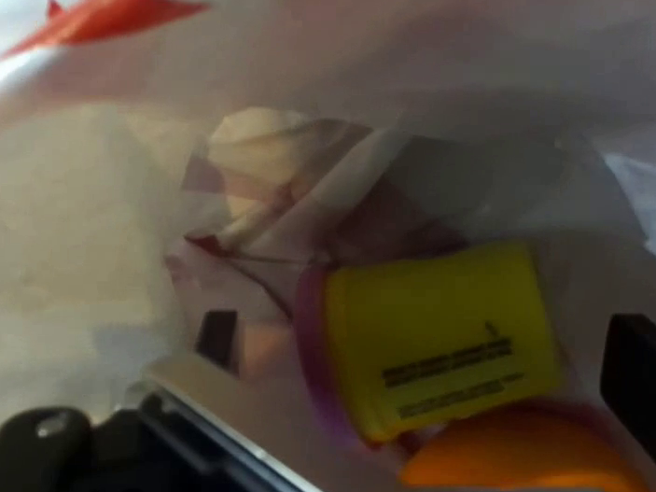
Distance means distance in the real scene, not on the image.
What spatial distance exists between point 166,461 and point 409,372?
0.182ft

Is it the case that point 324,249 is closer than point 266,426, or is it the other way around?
point 266,426

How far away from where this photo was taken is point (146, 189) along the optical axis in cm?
13.8

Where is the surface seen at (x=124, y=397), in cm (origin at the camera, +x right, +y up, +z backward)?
(-4.5, -3.4, -15.0)

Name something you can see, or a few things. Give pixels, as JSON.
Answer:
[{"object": "purple lid", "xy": [313, 344]}]

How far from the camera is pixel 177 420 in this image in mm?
106

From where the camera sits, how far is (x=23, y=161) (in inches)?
4.69

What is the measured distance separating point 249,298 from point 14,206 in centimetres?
6.5

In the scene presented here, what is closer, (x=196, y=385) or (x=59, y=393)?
(x=196, y=385)

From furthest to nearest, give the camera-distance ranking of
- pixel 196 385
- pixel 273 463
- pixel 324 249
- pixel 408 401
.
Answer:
pixel 324 249
pixel 408 401
pixel 196 385
pixel 273 463

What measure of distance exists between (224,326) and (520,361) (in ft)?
0.203

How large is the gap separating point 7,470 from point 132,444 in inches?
0.83

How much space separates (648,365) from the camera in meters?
0.148

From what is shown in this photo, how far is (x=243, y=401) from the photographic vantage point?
4.10 inches

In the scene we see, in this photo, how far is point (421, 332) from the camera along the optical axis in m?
0.143

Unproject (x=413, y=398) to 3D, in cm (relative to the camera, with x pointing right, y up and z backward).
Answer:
(1.7, -3.1, -14.2)

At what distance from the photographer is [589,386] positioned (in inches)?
6.63

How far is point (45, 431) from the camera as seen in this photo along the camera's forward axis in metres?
0.098
